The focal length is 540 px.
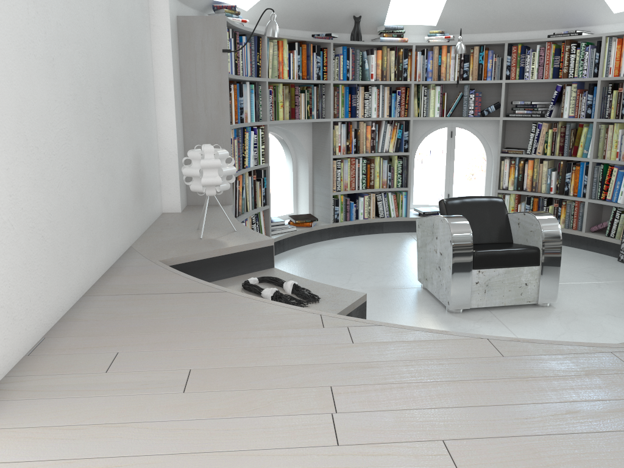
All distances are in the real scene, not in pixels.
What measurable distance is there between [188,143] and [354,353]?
2.73 m

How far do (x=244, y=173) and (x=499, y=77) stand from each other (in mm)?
2923

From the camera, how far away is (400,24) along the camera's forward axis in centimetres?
582

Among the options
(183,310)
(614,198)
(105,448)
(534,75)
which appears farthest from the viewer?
(534,75)

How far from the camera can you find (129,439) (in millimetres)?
1262

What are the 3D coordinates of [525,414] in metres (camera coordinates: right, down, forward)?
(0.53, 0.49, 1.35)

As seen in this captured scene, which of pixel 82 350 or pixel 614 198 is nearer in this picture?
pixel 82 350

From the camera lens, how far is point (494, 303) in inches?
150

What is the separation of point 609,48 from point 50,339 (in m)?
5.17

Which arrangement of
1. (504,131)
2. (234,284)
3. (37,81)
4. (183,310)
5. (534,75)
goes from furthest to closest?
(504,131) → (534,75) → (234,284) → (183,310) → (37,81)

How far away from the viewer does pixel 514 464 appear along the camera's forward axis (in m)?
1.17

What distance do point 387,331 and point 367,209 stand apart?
4176 millimetres

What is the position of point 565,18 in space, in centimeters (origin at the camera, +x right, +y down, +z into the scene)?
(252, -198, 538)

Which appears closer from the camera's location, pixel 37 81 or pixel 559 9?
pixel 37 81

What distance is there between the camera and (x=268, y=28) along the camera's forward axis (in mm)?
3885

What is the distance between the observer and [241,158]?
176 inches

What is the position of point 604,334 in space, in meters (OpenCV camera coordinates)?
(1.86, 0.74, 3.44)

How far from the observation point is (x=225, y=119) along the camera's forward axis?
3.98 m

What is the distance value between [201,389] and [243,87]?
3484 mm

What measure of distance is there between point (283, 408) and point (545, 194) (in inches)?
194

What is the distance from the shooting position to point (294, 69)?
5181 millimetres

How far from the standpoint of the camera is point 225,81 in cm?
392

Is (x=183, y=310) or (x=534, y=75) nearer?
(x=183, y=310)
